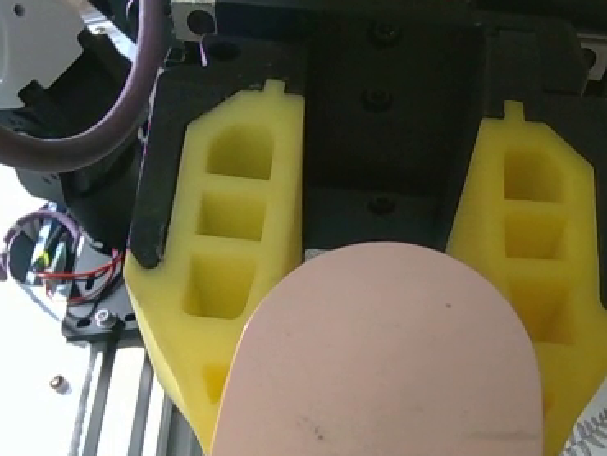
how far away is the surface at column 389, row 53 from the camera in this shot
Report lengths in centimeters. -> Maybe 12.6 centimeters.
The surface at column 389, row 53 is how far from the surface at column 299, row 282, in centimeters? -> About 6.1 centimeters, straight-line.
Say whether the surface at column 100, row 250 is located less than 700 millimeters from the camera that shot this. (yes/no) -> Yes.
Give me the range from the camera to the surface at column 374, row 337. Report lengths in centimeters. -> Its depth is about 7.9 centimeters.
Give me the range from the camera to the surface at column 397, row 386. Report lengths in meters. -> I'd say 0.076 meters.
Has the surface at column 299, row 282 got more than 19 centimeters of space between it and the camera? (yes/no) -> No.
